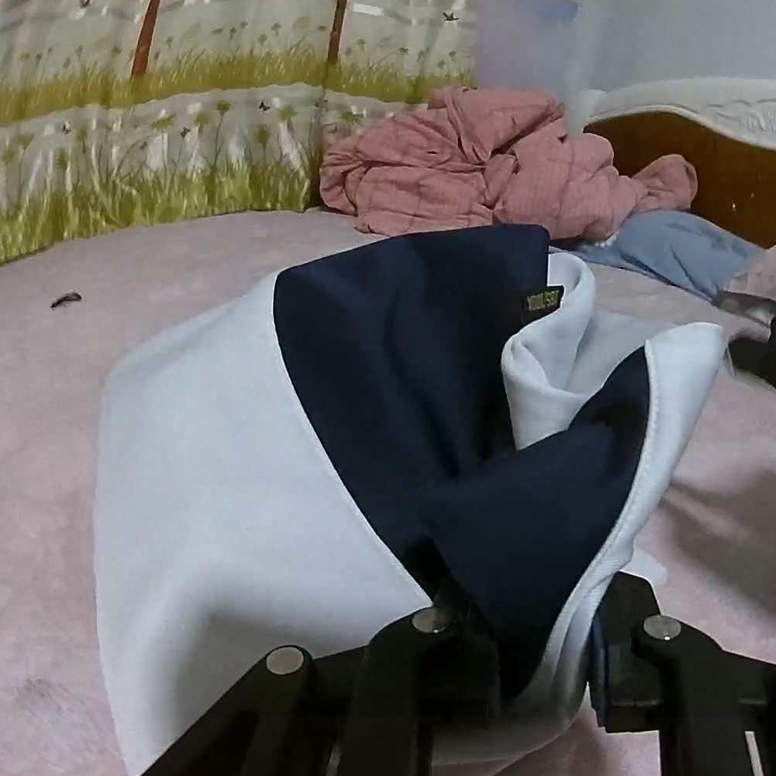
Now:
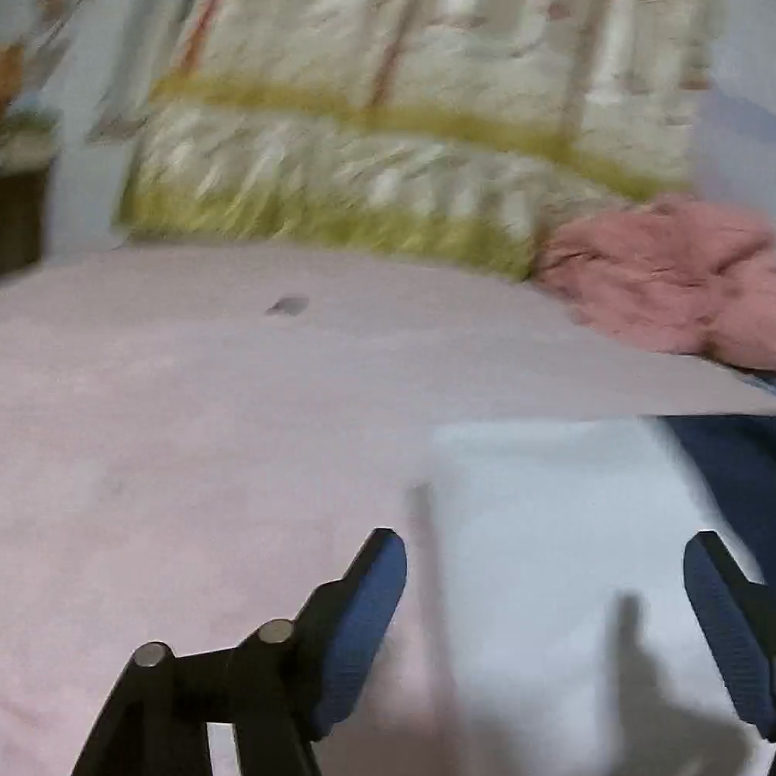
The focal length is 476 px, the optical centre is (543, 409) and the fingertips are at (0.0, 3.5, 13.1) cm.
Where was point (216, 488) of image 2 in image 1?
out of view
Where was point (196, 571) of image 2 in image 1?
out of view
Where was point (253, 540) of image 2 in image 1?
[20, 533]
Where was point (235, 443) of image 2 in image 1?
[12, 446]
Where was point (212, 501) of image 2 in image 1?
out of view
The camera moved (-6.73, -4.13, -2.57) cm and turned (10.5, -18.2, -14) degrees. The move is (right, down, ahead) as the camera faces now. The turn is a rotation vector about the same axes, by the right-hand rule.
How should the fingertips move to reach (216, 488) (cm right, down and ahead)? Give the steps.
Match in image 1: out of view, so can't triangulate
Depth by eye ≈ 23.6 cm
Right of the camera ≈ -19.8 cm
Down from the camera ≈ 4.8 cm
From the fingertips = (right, down, depth) - fingertips = (-19.8, 4.8, 23.6) - (0.0, 3.5, 13.1) = (-19.8, 1.3, 10.5) cm
Between the fingers? no
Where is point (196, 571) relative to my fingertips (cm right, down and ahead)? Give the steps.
Match in image 1: out of view, so can't triangulate
Depth by eye ≈ 17.8 cm
Right of the camera ≈ -17.1 cm
Down from the camera ≈ 8.0 cm
From the fingertips = (right, down, depth) - fingertips = (-17.1, 8.0, 17.8) - (0.0, 3.5, 13.1) = (-17.1, 4.5, 4.7) cm
Between the fingers? no
